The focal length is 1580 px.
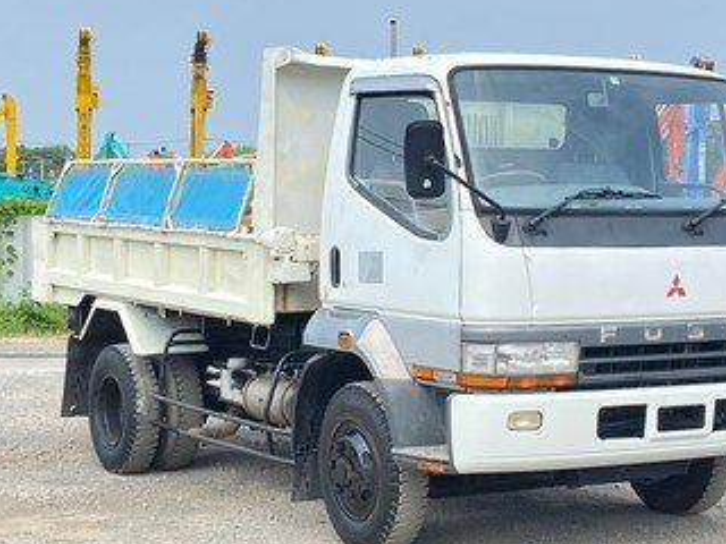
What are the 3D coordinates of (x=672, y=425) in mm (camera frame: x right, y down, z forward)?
(1504, 744, 7646)

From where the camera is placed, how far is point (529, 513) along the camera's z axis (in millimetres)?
9362

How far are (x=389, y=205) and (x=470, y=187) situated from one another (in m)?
0.75

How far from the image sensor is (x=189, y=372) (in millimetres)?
10650

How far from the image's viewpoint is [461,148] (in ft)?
24.9

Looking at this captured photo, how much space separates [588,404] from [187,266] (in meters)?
3.42

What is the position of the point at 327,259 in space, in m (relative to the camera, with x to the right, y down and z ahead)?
(-0.19, -0.07, 8.50)

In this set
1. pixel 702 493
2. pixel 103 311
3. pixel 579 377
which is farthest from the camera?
pixel 103 311

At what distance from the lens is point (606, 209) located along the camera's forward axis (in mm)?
7529

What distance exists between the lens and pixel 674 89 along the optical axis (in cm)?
833

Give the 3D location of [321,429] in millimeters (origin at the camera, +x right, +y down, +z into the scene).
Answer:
(-223, 844, 8539)

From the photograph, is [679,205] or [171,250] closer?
[679,205]

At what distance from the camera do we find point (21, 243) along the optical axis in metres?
25.7

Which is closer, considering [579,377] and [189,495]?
[579,377]

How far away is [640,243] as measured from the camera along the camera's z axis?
7.55m

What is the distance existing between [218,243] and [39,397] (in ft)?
21.0

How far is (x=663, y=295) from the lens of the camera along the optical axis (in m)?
7.57

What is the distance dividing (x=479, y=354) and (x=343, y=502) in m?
1.40

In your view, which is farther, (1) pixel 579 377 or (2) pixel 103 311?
(2) pixel 103 311

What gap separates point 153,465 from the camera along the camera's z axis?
10967 mm

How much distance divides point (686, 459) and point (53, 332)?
17.5 m

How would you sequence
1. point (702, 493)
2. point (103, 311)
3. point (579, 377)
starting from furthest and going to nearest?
1. point (103, 311)
2. point (702, 493)
3. point (579, 377)

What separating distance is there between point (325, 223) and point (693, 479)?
2.57 m
